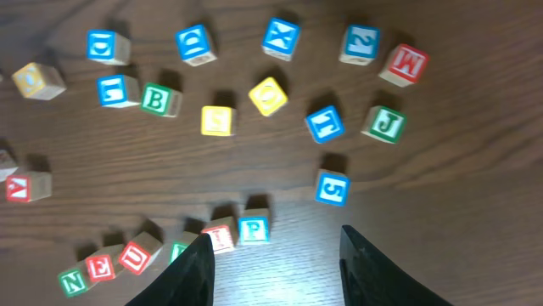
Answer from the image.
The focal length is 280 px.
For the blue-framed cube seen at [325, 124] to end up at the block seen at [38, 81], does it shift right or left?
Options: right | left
left
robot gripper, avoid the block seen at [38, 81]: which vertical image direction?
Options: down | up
down
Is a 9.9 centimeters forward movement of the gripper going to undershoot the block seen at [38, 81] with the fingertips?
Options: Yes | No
Yes
